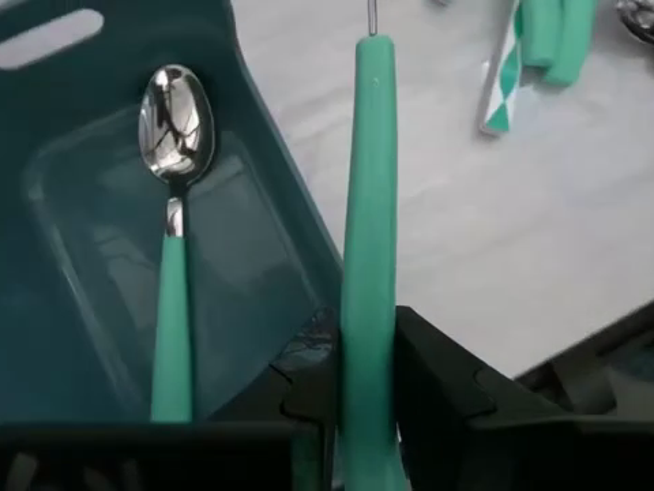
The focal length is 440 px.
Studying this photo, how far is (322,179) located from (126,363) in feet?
0.466

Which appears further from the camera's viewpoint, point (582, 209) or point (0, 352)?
point (582, 209)

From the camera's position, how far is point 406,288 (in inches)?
9.54

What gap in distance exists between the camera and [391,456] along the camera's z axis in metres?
0.085

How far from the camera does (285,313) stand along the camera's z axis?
234 millimetres

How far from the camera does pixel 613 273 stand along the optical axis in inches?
9.83

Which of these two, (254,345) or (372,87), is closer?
(372,87)

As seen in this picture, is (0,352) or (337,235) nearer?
(0,352)

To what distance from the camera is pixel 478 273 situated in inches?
9.66

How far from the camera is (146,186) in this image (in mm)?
234

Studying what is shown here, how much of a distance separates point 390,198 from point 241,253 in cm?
15.1

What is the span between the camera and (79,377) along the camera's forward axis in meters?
0.205

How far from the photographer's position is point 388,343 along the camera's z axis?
8.7 cm

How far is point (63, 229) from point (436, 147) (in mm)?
207

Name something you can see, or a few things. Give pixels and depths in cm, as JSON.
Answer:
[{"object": "teal-handled spoon", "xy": [367, 205], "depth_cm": 9.6}, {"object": "teal handle", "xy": [169, 259], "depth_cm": 22.2}]

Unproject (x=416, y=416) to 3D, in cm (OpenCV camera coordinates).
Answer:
(1.5, 2.9, 7.6)

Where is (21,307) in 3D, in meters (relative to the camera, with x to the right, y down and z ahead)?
(-0.136, 0.028, 0.191)

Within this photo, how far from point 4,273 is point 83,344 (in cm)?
5.1
